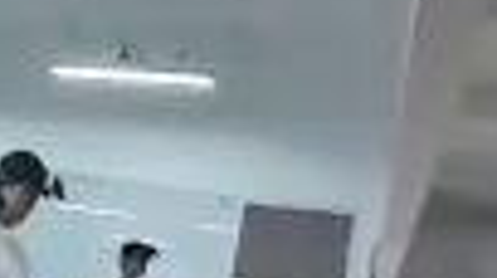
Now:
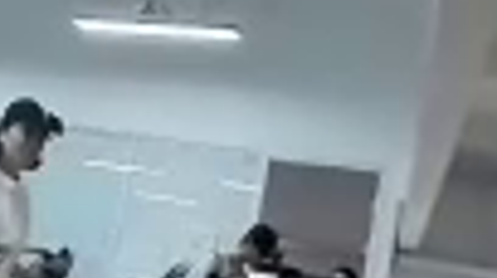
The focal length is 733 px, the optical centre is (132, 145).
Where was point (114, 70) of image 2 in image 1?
[89, 115]
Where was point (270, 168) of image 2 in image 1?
[245, 211]
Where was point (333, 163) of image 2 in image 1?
[308, 205]
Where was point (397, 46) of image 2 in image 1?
[369, 89]
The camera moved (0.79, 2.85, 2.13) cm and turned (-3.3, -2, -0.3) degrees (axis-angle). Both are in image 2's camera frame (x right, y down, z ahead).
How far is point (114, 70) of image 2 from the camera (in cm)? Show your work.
Same point in image 1: (89, 115)
Lens distortion: small
Corrected for the turn = (89, 115) rotated by (3.3, 2, 0.3) degrees = (115, 72)
Shift in y = 72 - 70 = 2 px, too small to triangulate
Depth ≈ 610.6 cm
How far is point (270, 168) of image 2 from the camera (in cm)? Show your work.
Same point in image 1: (245, 211)
Lens distortion: small
Corrected for the turn = (245, 211) rotated by (3.3, 2, 0.3) degrees = (271, 170)
Shift in y = 170 - 168 = 2 px, too small to triangulate
Depth ≈ 567.0 cm
